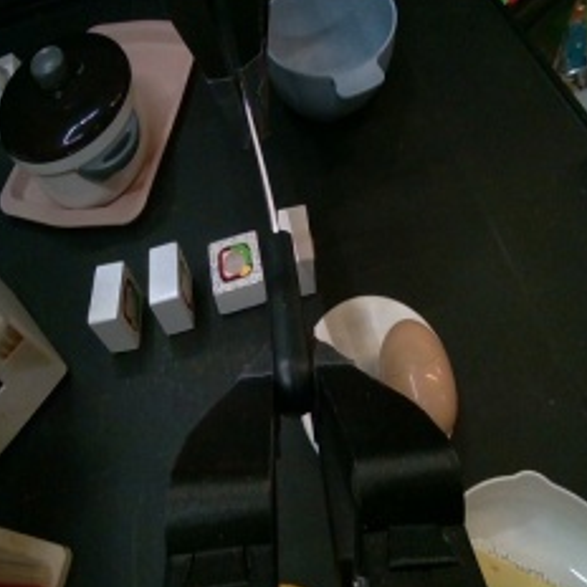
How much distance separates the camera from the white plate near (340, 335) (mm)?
Estimated at 274 mm.
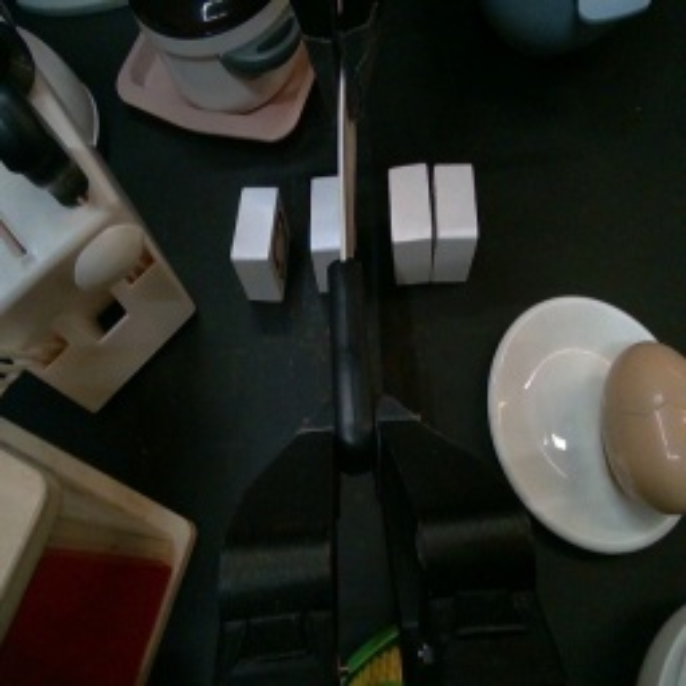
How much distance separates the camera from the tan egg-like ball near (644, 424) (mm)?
Estimated at 180 mm.
